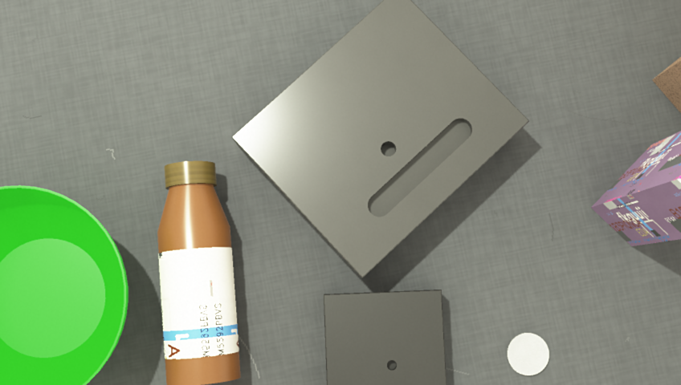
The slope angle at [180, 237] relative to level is 12°.
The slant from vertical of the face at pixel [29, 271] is 90°.
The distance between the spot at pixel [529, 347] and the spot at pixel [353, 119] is 17.4 cm.
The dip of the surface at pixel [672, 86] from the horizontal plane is 90°.
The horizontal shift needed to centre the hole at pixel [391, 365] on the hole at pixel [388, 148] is 12.4 cm.
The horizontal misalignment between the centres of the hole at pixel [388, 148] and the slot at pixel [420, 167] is 2.1 cm.
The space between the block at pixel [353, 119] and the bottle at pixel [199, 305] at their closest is 1.7 cm.
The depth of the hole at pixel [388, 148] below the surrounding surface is 0.9 cm.
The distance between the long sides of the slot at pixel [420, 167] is 1.3 cm.
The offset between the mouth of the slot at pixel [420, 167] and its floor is 0.6 cm.
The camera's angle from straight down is 7°.
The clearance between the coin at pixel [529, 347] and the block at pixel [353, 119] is 8.9 cm.
